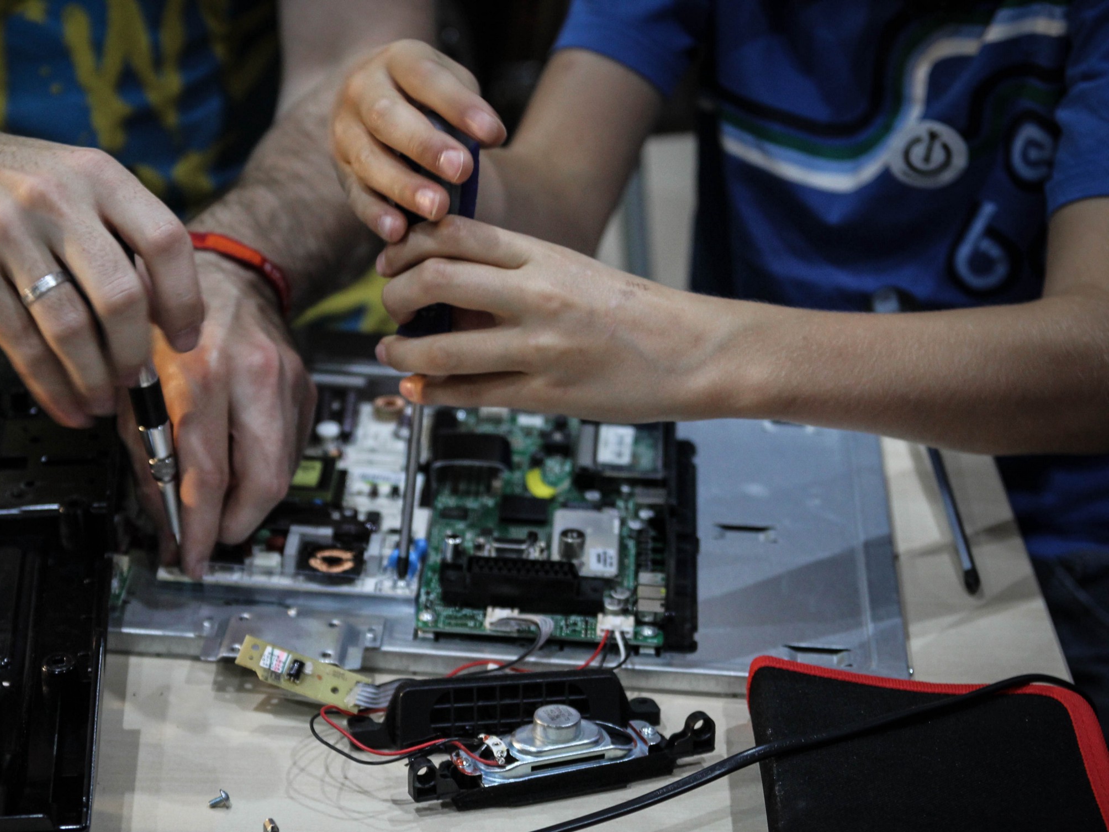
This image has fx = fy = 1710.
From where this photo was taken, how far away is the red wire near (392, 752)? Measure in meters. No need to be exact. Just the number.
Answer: 0.83
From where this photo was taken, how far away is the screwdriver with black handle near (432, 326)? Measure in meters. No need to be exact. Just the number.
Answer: 0.89
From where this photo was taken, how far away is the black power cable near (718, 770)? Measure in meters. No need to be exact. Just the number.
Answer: 0.79
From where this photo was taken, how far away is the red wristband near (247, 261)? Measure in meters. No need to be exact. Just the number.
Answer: 1.03
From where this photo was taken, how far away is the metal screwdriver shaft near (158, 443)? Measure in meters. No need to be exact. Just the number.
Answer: 0.86
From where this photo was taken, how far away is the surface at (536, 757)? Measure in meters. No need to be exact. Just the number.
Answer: 0.80
